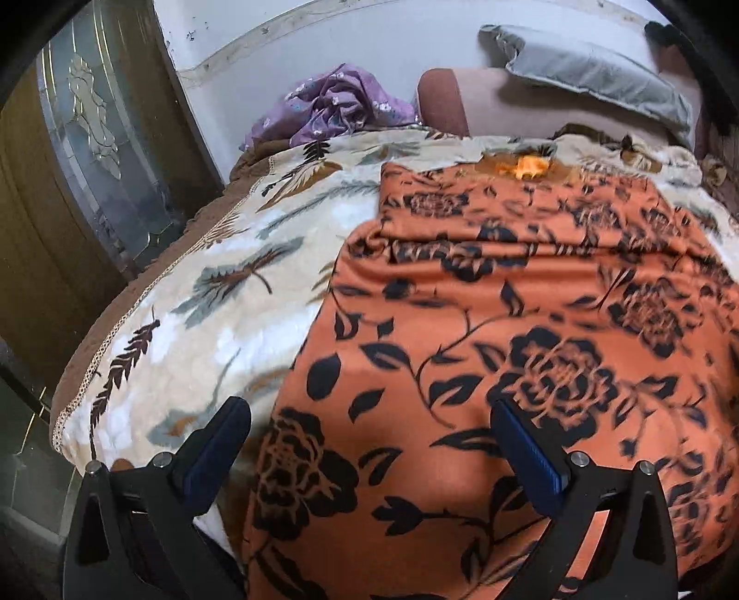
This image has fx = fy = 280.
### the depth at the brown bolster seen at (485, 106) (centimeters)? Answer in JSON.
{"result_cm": 46.8}

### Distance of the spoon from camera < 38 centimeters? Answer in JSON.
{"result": null}

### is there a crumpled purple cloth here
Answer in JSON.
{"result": true}

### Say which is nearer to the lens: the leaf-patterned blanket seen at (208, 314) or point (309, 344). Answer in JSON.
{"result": "point (309, 344)"}

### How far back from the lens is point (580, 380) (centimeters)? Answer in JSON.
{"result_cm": 11.6}

